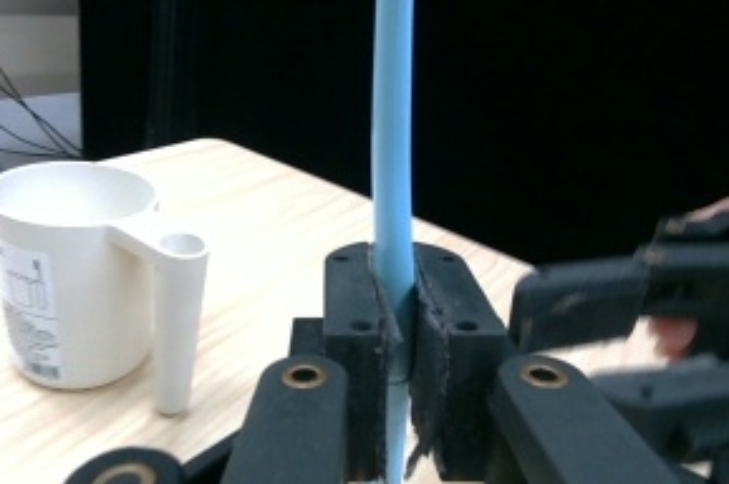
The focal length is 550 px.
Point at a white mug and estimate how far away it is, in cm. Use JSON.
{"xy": [102, 268], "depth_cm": 24.2}
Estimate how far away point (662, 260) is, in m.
0.156
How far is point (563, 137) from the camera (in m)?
0.864
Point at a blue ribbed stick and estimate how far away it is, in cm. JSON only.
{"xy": [392, 84], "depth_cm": 9.0}
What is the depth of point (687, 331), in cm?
17.3
